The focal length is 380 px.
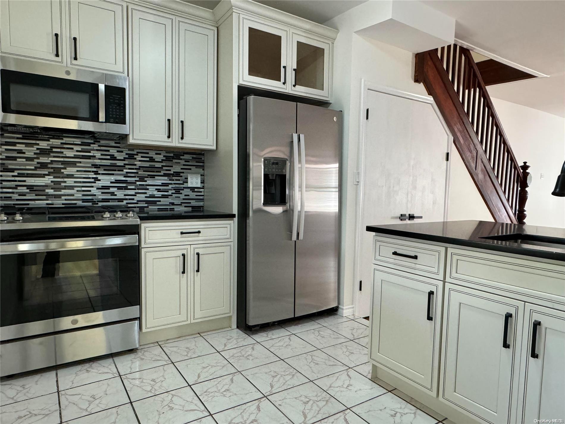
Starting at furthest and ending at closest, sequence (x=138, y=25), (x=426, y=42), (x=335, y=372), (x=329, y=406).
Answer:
(x=426, y=42), (x=138, y=25), (x=335, y=372), (x=329, y=406)

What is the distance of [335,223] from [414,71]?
1.71 meters

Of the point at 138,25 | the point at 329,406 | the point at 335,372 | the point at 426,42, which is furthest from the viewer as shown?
the point at 426,42

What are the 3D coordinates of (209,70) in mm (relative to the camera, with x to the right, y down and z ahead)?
(-585, -1133, 3023)

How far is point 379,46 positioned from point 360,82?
0.41m

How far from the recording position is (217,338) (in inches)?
110

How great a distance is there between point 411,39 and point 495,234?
208cm

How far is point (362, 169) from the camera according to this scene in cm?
329

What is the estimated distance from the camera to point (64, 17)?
2.46m

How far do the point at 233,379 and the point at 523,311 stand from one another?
1.54 meters

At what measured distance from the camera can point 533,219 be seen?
6.79m

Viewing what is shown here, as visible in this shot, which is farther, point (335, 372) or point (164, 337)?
point (164, 337)

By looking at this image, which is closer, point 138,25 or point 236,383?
point 236,383

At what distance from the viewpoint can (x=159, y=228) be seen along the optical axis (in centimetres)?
263

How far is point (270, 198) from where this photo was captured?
9.52 feet

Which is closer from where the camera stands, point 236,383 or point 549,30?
point 236,383

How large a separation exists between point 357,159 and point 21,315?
2.65m

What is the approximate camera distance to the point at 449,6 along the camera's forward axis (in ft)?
9.95

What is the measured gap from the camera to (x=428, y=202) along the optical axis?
12.5ft

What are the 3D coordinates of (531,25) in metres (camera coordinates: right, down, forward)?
(2.21, -1.65, 3.34)

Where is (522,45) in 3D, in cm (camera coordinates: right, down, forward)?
(243, -168, 381)

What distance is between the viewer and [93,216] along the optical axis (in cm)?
243

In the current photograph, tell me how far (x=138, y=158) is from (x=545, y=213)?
731 centimetres
